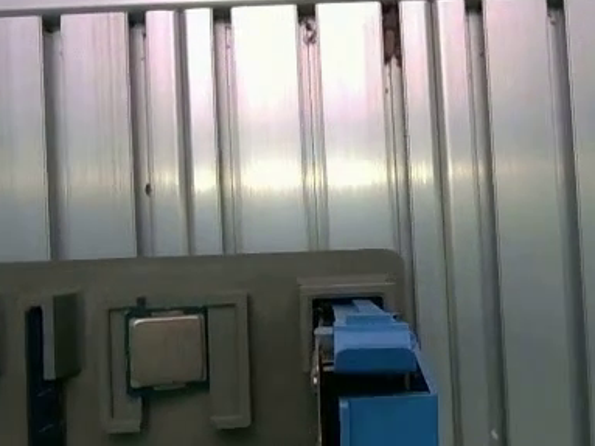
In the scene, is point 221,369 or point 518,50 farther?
point 518,50

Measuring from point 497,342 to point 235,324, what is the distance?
0.404ft

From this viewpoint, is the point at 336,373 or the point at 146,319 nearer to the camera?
the point at 336,373

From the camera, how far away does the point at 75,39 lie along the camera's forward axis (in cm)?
30.0

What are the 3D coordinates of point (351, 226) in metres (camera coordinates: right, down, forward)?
(0.026, 0.002, 0.289)

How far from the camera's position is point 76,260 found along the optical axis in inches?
11.14

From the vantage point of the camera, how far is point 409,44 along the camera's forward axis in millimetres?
293

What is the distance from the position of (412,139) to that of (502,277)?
0.256ft

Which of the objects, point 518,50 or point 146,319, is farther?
point 518,50

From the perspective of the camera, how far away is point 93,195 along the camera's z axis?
0.969 ft

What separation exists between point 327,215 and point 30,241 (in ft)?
0.454

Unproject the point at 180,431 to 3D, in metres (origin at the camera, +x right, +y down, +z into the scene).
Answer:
(-0.052, 0.093, 0.276)

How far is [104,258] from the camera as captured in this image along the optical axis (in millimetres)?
283

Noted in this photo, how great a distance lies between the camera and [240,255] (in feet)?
0.919

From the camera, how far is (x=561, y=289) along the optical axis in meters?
0.283

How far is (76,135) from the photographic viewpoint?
0.298 m

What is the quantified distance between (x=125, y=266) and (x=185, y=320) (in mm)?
38

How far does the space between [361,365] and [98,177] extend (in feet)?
0.681

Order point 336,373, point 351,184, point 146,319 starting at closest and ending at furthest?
point 336,373 → point 146,319 → point 351,184

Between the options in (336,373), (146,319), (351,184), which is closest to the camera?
(336,373)

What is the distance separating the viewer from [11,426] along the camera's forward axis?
0.278 m

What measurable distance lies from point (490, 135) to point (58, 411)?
0.232 metres

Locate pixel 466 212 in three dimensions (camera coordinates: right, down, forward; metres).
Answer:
(0.080, -0.005, 0.288)
